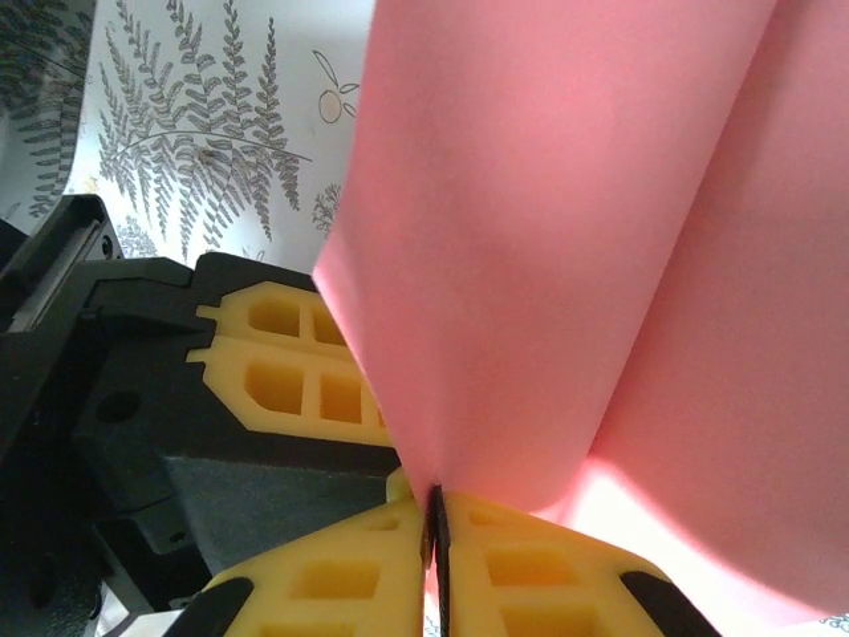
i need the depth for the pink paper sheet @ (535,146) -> Looks like 8.0cm.
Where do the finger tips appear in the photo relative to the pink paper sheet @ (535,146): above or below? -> The finger tips appear below the pink paper sheet @ (535,146) in the photo.
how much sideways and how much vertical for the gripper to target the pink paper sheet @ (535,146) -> Shift it 1.5cm right and 6.2cm up.
